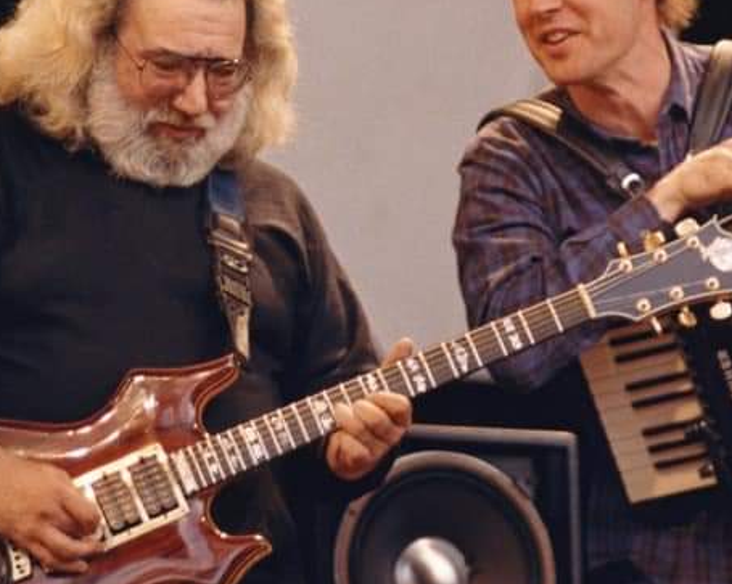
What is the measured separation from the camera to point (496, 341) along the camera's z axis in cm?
545

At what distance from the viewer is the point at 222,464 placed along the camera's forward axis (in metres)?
5.29

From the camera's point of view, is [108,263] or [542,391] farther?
[542,391]

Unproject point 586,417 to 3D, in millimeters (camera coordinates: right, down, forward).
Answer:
(310, 176, 5512)

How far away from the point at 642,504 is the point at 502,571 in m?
1.20

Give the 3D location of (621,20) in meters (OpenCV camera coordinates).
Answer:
(0.38, -0.40, 5.81)

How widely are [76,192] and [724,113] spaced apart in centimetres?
93

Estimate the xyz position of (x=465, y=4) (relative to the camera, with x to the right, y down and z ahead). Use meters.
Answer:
(0.20, -0.58, 7.83)

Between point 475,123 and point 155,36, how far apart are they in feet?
7.51

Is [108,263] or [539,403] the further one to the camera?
[539,403]

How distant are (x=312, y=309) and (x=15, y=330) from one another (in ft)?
1.92

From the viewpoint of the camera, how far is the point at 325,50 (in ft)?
25.0

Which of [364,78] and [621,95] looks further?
[364,78]

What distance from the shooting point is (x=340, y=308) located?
5739 millimetres

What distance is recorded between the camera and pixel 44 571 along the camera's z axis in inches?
202

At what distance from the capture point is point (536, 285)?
5496 millimetres

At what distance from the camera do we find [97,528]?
202 inches

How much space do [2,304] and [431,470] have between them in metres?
1.39

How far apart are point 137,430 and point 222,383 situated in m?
0.16

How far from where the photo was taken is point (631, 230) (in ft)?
17.7

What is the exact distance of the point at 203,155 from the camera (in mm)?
5585
